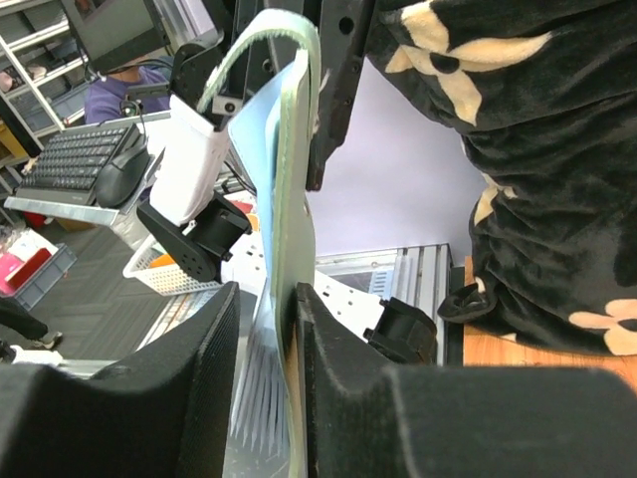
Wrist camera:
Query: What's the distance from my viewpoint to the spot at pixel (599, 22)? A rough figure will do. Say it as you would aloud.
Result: thirty-four centimetres
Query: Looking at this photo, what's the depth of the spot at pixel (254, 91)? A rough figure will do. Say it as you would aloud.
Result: twenty-two centimetres
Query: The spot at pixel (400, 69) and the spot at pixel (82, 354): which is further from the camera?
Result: the spot at pixel (82, 354)
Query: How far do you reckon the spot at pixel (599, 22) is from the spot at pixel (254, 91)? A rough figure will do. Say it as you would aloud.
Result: twenty-nine centimetres
